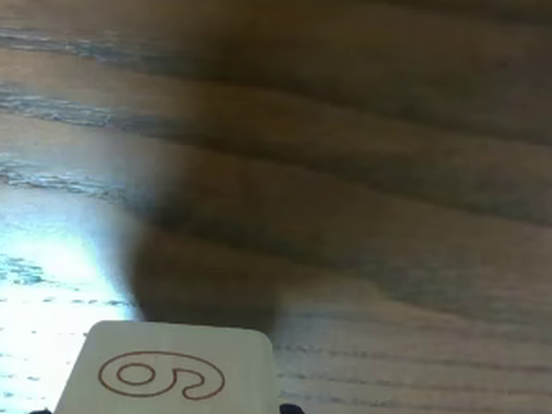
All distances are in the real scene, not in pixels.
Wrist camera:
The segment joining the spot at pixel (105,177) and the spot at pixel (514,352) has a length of 8.6 cm.
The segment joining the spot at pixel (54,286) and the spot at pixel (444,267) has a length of 7.5 cm.
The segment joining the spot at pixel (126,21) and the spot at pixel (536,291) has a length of 9.0 cm.
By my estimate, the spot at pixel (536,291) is 12.2 cm from the camera.
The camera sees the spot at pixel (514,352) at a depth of 12.6 cm.
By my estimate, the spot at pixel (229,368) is 8.6 cm from the camera.
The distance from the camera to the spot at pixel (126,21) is 10.0 cm.
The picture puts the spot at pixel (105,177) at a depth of 10.8 cm.
